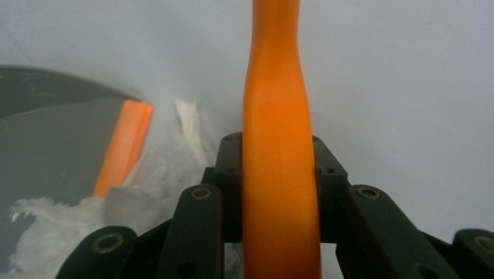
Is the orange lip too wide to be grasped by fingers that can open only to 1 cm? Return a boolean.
True
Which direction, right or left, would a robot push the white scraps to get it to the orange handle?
Right
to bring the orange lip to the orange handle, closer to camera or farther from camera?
Closer
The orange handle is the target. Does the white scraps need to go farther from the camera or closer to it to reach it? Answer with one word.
Closer
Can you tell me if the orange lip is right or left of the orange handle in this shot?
Left
